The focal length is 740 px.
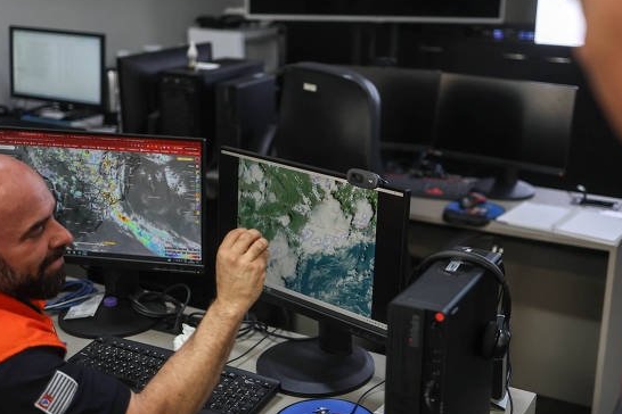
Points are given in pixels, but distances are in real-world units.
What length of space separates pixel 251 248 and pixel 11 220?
440mm

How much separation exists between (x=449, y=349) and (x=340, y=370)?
0.49m

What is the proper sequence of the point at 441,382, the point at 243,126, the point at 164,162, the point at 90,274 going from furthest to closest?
the point at 243,126 > the point at 90,274 > the point at 164,162 > the point at 441,382

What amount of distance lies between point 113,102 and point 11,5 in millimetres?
898

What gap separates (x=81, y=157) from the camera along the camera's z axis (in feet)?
6.17

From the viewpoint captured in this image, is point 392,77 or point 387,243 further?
point 392,77

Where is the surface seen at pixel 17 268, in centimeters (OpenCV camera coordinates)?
(-54, 11, 142)

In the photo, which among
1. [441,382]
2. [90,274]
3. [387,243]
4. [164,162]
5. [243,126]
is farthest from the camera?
[243,126]

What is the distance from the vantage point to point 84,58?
13.1ft

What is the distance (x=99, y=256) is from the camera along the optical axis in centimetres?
192

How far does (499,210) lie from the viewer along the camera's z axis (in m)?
2.84

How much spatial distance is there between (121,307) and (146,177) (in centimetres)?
37

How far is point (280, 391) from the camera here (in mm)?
1593

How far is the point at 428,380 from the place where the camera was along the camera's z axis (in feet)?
4.02

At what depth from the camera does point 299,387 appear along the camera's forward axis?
1.60m

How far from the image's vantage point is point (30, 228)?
4.71ft

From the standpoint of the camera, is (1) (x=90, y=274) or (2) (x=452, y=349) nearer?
(2) (x=452, y=349)

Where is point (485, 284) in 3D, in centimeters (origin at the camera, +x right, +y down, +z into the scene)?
(32, 14, 136)

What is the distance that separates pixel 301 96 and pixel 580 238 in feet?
3.55

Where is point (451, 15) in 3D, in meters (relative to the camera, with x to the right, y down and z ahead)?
(0.90, -1.23, 4.71)

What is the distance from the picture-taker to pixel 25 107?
435 centimetres

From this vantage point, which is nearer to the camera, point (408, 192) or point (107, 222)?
point (408, 192)

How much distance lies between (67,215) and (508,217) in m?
1.58
